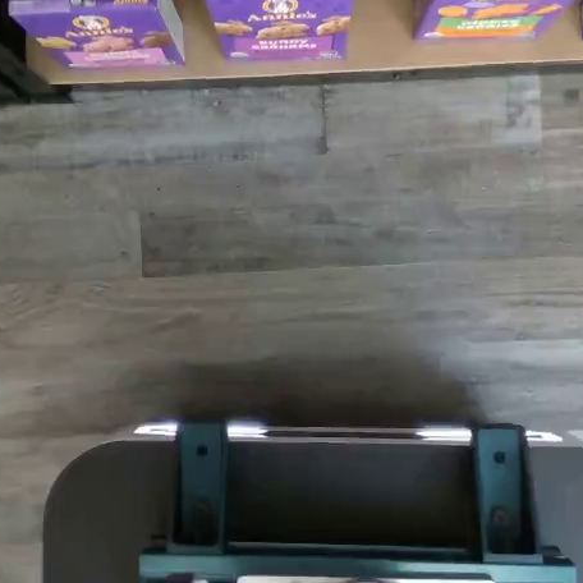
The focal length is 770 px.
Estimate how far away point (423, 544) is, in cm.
62.6
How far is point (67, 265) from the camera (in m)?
0.982
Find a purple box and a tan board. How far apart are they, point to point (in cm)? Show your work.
Purple box: pixel (290, 14), depth: about 75.4 cm
Tan board: pixel (381, 45), depth: about 89.4 cm
Gap in the image plane: about 11.2 cm
Depth gap = 89.4 - 75.4 = 14.0 cm
Distance = sqrt(gap in the image plane^2 + depth gap^2) = sqrt(11.2^2 + 14.0^2) = 17.9 cm
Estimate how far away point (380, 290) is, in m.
0.954
